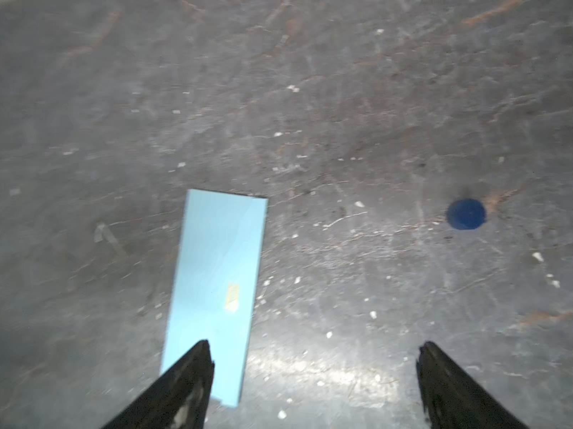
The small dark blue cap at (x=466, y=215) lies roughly 17.9 centimetres from the fingertips.
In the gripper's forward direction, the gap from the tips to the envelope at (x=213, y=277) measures 16.5 centimetres.
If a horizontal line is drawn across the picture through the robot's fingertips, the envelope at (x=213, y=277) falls above it.
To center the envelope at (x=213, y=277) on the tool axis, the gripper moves 11.9 centimetres left and 10.5 centimetres down.
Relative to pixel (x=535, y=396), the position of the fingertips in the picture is higher.
